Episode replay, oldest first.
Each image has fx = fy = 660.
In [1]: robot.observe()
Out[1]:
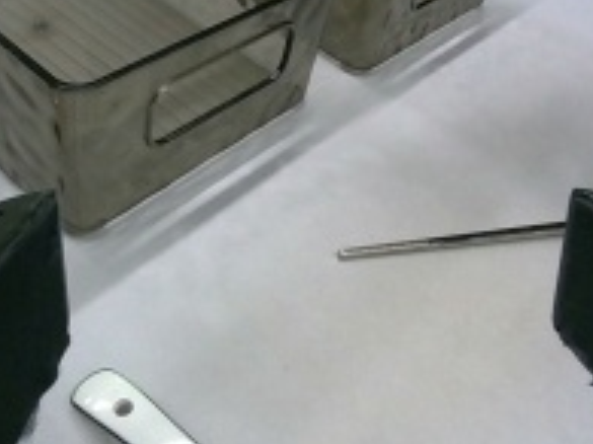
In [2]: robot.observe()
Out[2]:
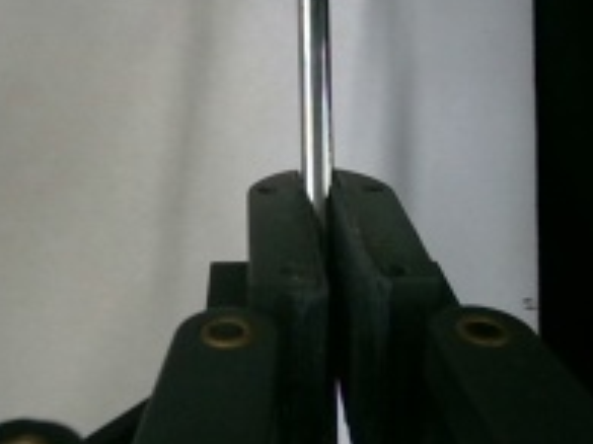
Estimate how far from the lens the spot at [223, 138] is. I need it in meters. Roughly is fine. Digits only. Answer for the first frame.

0.30

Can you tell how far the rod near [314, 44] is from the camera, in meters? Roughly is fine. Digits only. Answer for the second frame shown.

0.09

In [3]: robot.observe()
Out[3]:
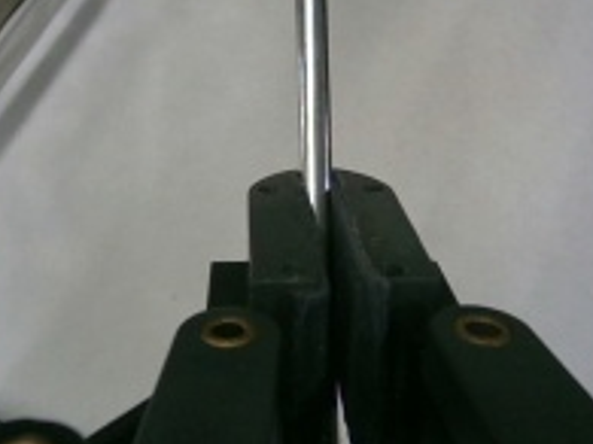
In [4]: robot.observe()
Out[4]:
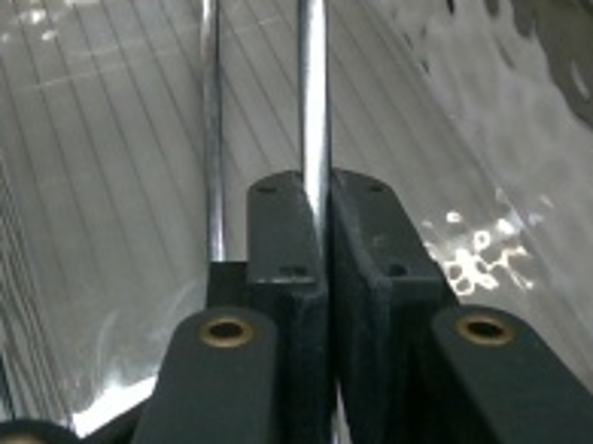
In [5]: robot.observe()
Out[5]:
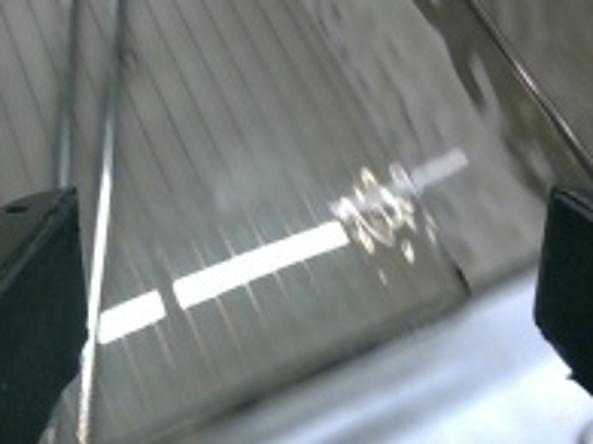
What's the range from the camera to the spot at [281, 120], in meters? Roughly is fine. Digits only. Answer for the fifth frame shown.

0.24

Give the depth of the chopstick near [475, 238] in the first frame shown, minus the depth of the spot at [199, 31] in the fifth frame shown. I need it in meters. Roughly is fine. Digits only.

0.06

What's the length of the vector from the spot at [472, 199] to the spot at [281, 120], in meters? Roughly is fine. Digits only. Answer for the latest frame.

0.07

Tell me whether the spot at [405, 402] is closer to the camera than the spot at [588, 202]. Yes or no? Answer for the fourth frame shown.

yes

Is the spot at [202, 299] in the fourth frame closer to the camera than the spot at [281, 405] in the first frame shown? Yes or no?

yes

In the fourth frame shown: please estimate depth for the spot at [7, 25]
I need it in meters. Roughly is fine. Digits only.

0.23

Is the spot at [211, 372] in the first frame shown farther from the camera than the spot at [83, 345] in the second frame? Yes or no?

yes

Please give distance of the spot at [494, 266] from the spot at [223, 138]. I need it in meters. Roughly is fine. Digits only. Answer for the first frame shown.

0.13

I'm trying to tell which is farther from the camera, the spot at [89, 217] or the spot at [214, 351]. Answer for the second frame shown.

spot at [89, 217]

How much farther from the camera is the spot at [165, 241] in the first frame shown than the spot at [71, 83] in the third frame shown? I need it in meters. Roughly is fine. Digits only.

0.07

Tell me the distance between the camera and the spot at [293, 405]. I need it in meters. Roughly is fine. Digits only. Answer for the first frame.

0.23

